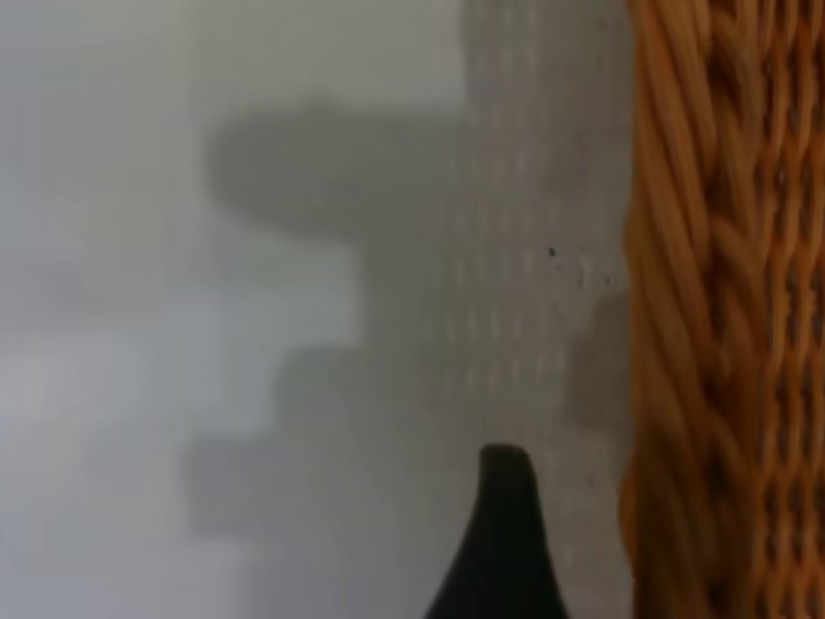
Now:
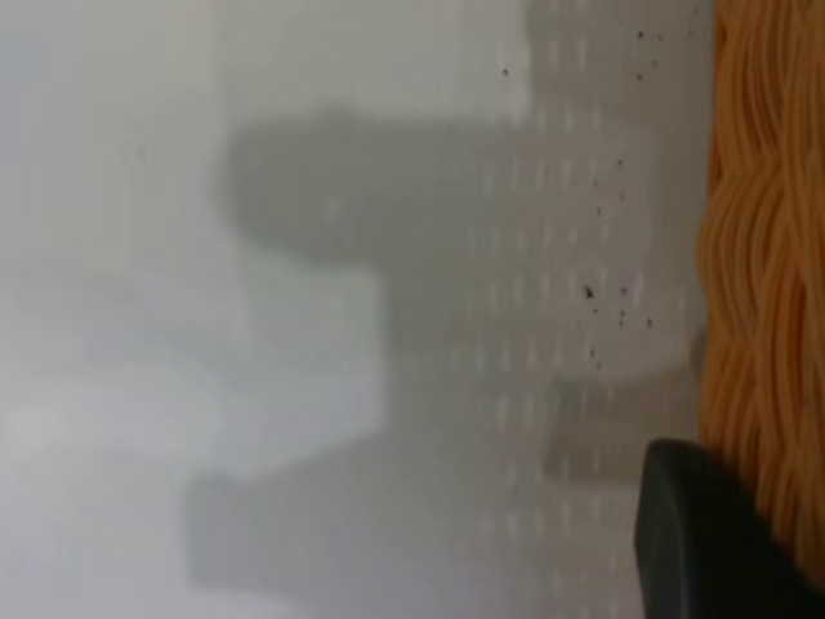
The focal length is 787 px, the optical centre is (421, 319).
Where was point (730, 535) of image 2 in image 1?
on the gripper
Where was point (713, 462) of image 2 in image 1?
on the gripper
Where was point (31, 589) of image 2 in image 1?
[54, 516]
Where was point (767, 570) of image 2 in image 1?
on the gripper
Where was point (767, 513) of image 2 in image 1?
on the gripper
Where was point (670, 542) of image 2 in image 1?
on the gripper
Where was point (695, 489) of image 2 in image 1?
on the gripper
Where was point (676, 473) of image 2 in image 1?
on the gripper
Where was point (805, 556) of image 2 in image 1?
on the gripper
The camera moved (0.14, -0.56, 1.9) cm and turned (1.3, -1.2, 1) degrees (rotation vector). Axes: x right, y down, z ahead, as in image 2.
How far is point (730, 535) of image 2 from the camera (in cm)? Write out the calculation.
In image 1: it moves with the camera, so can't triangulate
Estimated depth ≈ 9.8 cm
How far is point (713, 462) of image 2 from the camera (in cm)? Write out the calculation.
In image 1: it moves with the camera, so can't triangulate
Estimated depth ≈ 11.9 cm
